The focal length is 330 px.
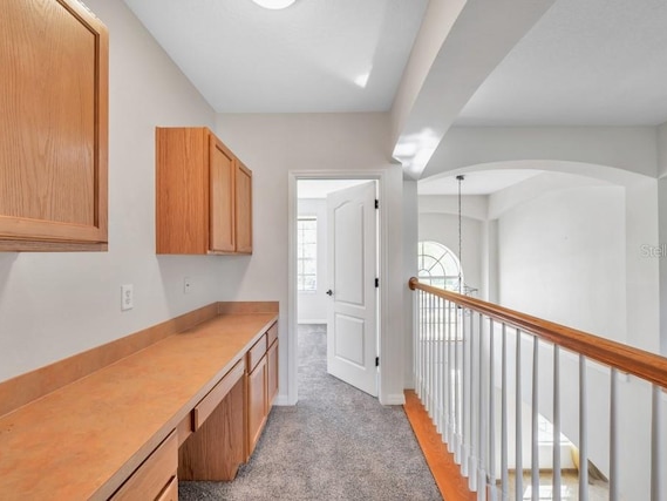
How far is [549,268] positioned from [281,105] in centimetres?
476

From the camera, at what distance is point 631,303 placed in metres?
3.37

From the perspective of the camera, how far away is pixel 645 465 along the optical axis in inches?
105

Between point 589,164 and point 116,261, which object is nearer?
point 116,261

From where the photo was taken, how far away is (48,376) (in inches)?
47.4

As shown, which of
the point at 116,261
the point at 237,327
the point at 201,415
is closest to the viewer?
the point at 201,415

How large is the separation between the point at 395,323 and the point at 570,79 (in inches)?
86.9

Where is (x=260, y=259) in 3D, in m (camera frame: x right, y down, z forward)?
(-0.63, 0.08, 2.88)

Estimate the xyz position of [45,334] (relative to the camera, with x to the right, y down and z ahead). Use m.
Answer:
(-1.03, 0.30, 1.20)

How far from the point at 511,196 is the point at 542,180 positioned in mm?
765

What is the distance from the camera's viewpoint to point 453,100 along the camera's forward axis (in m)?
1.77

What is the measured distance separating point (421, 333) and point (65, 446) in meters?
2.33

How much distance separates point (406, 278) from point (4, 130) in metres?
2.76

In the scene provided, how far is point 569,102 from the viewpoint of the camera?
2651 millimetres

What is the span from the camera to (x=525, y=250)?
575 cm

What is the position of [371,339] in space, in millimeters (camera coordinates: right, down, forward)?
(350, 826, 3086)

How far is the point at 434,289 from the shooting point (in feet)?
7.84

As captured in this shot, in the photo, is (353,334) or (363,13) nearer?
(363,13)

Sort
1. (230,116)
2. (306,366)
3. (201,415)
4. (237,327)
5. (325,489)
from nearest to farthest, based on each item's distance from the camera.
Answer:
(201,415) → (325,489) → (237,327) → (230,116) → (306,366)

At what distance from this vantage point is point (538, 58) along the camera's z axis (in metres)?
2.06

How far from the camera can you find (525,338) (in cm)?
447

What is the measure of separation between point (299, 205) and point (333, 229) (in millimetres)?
2788
